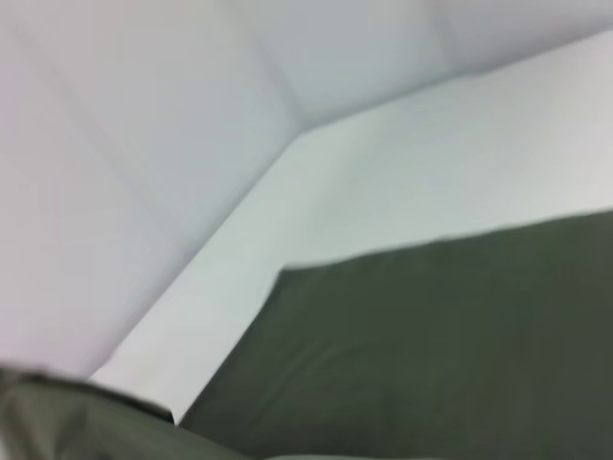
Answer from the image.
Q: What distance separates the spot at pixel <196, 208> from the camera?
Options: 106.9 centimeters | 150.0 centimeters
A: 106.9 centimeters
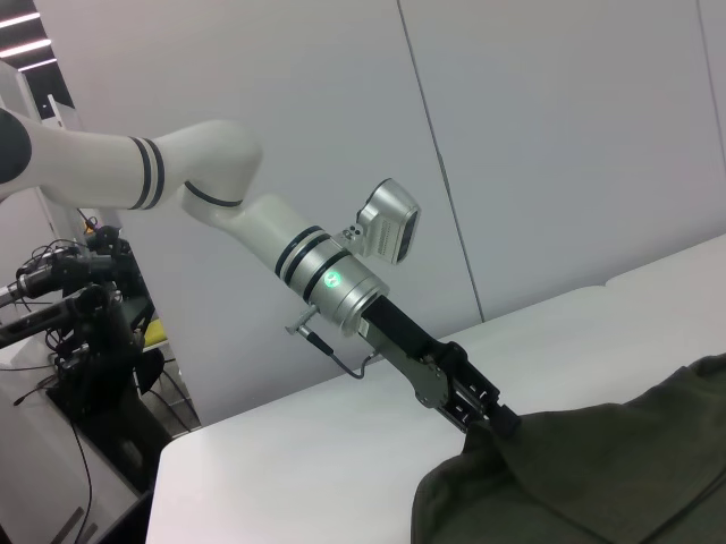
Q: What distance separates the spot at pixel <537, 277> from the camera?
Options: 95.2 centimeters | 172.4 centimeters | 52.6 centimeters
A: 95.2 centimeters
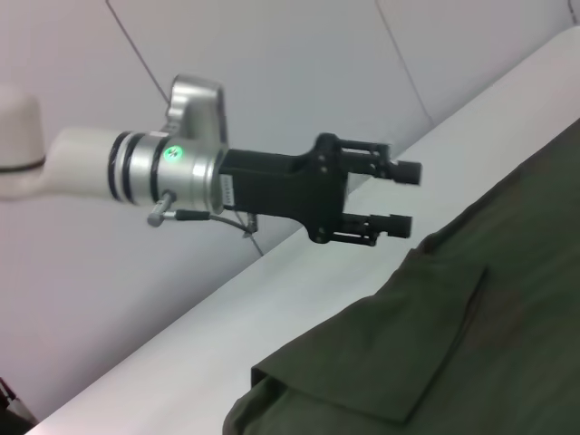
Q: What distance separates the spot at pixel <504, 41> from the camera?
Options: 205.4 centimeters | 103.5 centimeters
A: 103.5 centimeters
